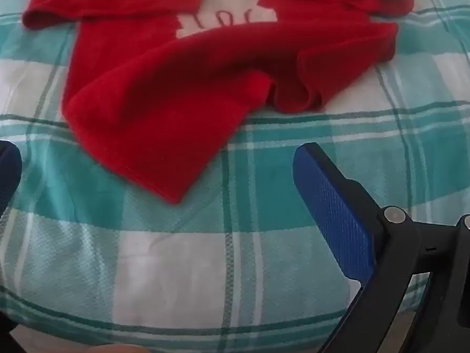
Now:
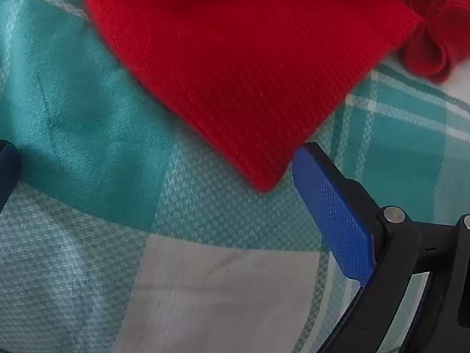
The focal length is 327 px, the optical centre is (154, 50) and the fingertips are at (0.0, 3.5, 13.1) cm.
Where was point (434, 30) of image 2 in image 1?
[300, 78]
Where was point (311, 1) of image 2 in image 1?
[194, 101]
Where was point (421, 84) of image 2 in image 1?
[298, 117]
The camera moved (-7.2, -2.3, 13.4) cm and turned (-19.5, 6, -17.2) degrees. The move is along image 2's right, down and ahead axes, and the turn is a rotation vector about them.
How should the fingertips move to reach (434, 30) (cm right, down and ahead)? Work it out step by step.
Same point in image 1: (300, 78)
Lens distortion: too large to triangulate
Estimated depth ~ 14.9 cm
Right of the camera ~ 17.7 cm
Down from the camera ~ -1.2 cm
From the fingertips = (right, down, depth) - fingertips = (17.7, -1.2, 14.9) - (0.0, 3.5, 13.1) = (17.7, -4.7, 1.8) cm
If I closed now, would that point be between the fingertips? no
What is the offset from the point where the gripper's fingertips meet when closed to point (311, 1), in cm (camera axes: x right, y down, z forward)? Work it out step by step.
Same point in image 1: (194, 101)
Lens distortion: too large to triangulate
Estimated depth ~ 14.5 cm
Right of the camera ~ 7.7 cm
Down from the camera ~ -2.4 cm
From the fingertips = (right, down, depth) - fingertips = (7.7, -2.4, 14.5) - (0.0, 3.5, 13.1) = (7.7, -5.9, 1.4) cm
If I closed now, would that point be between the fingertips? no
